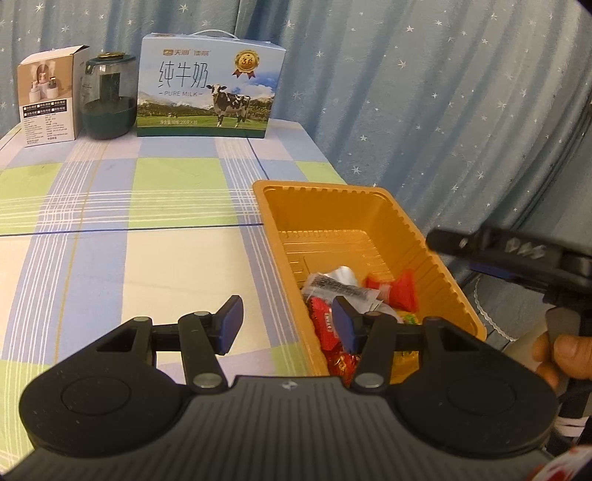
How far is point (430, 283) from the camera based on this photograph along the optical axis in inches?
12.36

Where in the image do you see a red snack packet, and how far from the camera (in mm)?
(401, 291), 267 mm

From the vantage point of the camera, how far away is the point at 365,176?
0.867 meters

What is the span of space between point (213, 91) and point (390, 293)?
1.501 ft

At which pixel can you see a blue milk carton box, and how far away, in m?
(207,86), 0.451 m

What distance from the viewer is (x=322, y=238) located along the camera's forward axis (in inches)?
15.24

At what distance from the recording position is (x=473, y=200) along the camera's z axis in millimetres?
868

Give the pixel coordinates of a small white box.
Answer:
(50,98)

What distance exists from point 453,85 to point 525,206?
2.057ft

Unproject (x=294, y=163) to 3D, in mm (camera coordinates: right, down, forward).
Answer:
(10, -138, 523)

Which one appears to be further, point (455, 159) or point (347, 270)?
point (455, 159)

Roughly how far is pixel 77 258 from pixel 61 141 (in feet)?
1.088

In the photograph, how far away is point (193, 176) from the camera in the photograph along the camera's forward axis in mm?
413

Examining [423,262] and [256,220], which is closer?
[423,262]

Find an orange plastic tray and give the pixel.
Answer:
[389, 211]

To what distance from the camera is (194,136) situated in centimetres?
51.0

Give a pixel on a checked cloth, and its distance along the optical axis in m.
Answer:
(129,221), 0.313 m

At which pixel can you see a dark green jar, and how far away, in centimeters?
(107, 101), 38.9 centimeters

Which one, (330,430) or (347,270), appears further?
(347,270)

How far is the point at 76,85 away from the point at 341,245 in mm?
564

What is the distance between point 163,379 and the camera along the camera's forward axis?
57 mm

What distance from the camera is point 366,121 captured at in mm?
746

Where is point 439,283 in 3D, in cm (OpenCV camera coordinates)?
(18.5, 6.0, 30.3)
